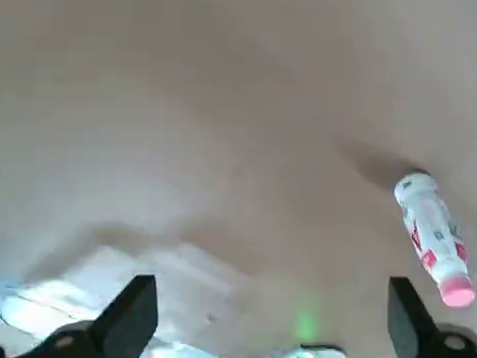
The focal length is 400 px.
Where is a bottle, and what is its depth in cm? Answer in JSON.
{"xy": [432, 239], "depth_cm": 54.0}
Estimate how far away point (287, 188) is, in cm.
63.0
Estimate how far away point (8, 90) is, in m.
0.476
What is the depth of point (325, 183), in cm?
62.8
